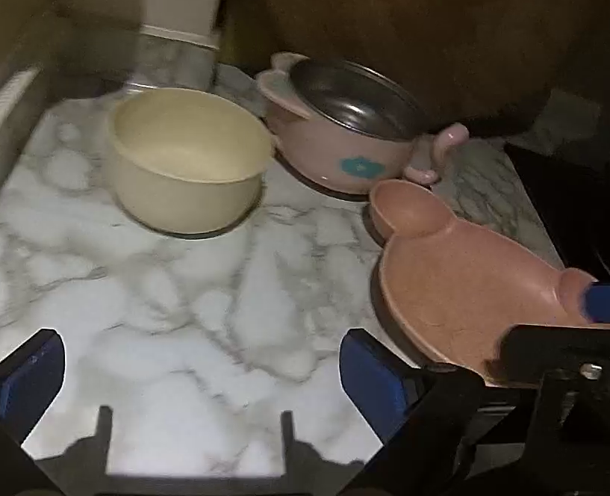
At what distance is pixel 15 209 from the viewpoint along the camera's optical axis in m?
0.34

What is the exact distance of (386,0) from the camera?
1.559 feet

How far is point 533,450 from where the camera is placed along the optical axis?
7.3cm

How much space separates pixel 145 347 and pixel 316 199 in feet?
0.67

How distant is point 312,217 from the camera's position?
0.44 m

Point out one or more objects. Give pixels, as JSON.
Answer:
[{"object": "cream bowl", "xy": [187, 167]}]

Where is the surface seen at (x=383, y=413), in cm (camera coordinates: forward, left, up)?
(11.8, -1.8, -3.6)

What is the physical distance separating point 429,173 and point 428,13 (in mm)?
154

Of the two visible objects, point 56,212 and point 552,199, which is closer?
point 56,212

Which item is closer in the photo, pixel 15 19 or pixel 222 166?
pixel 15 19

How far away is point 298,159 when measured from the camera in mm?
446

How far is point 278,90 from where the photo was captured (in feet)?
1.40

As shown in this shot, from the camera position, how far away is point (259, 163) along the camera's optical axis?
1.255 ft

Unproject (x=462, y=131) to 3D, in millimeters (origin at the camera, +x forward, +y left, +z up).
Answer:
(458, -137, 96)

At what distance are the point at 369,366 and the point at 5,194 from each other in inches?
12.68

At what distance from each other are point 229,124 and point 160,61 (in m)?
0.13

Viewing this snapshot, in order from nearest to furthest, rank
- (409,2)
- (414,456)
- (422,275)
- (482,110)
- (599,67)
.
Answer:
(414,456) → (422,275) → (409,2) → (482,110) → (599,67)

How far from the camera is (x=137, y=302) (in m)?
0.33
